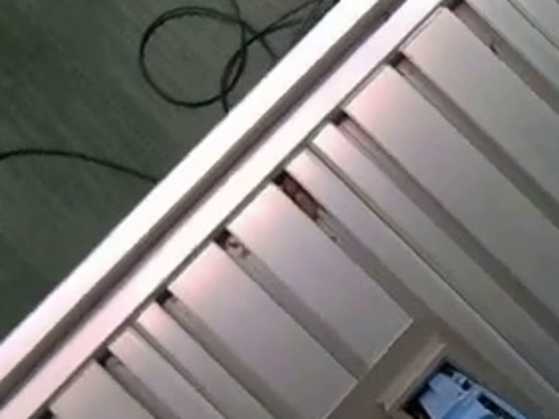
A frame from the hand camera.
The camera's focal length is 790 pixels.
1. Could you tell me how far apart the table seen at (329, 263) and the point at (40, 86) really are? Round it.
103 cm
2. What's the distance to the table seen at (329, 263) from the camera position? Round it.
38 cm
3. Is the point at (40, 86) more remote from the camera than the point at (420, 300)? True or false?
True
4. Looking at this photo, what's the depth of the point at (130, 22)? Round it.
130 cm
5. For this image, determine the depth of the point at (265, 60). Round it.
128 cm
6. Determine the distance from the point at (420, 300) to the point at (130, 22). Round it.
103 cm
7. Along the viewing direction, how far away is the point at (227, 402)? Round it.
38 cm
